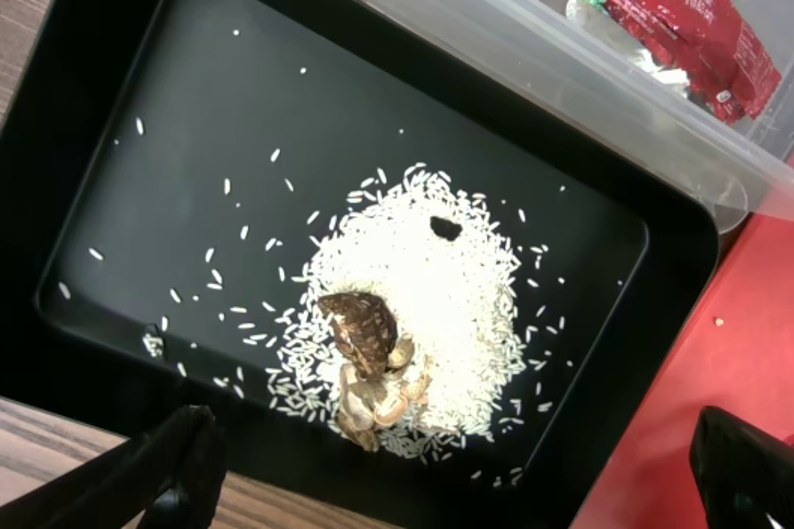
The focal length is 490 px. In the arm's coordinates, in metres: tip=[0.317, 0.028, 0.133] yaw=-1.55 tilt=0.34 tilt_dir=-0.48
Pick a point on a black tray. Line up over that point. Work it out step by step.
Black tray: pixel (89, 185)
Going straight down, the gripper lands at: (407, 288)
Gap right in the image: about -0.132 m
Gap up in the image: about 0.045 m
Image right, in the arm's axes = (cos(yaw), sin(yaw)) = (cos(-1.55), sin(-1.55)) = (0.021, -1.000)
Image up, in the arm's axes = (-sin(yaw), cos(yaw)) = (1.000, 0.021)
Move = gap right * image right + gap up * image up = -0.132 * (0.021, -1.000) + 0.045 * (1.000, 0.021) = (0.042, 0.133) m
Goal = tip + move = (0.317, 0.028) + (0.042, 0.133) = (0.359, 0.161) m
Length of the move = sqrt(0.042^2 + 0.133^2) = 0.139 m
Already lined up (within 0.02 m)? 0.139 >= 0.02, so no
